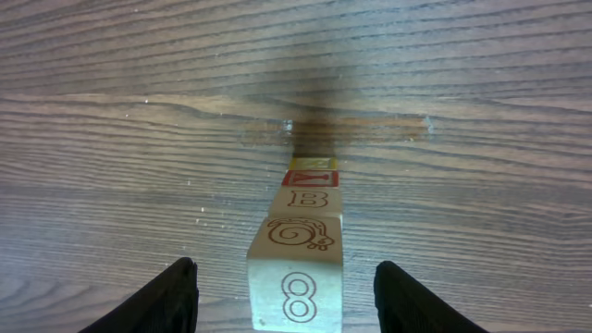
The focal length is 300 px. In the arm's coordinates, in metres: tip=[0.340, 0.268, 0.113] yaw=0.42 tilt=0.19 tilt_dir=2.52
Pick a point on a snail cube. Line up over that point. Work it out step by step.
Snail cube: pixel (294, 255)
Going straight down, the gripper lands at: (292, 275)
Gap right in the picture ≈ 0.000 m
Gap up in the picture ≈ 0.008 m
Picture right, in the arm's axes = (cos(yaw), sin(yaw)) = (cos(0.42), sin(0.42)) = (0.913, 0.408)
Picture up, in the arm's axes = (-sin(yaw), cos(yaw)) = (-0.408, 0.913)
Move = gap right × picture right + gap up × picture up = 0.000 × (0.913, 0.408) + 0.008 × (-0.408, 0.913) = (-0.003, 0.007) m
Goal = tip + move = (0.340, 0.268) + (-0.003, 0.007) = (0.337, 0.275) m
Length of the move = √((-0.003)² + 0.007²) = 0.008 m
Lined up already (within 0.02 m)? 0.008 < 0.02, so yes
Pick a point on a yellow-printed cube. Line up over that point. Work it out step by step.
Yellow-printed cube: pixel (302, 163)
Going straight down, the gripper lands at: (292, 275)
Gap right in the picture ≈ -0.005 m, ignoring height (the point only appears right of the landing spot because of the viewpoint)
Gap up in the picture ≈ 0.009 m
Picture right, in the arm's axes = (cos(yaw), sin(yaw)) = (cos(0.42), sin(0.42)) = (0.913, 0.408)
Picture up, in the arm's axes = (-sin(yaw), cos(yaw)) = (-0.408, 0.913)
Move = gap right × picture right + gap up × picture up = -0.005 × (0.913, 0.408) + 0.009 × (-0.408, 0.913) = (-0.008, 0.006) m
Goal = tip + move = (0.340, 0.268) + (-0.008, 0.006) = (0.332, 0.274) m
Length of the move = √((-0.008)² + 0.006²) = 0.010 m
Lined up already (within 0.02 m)? 0.010 < 0.02, so yes
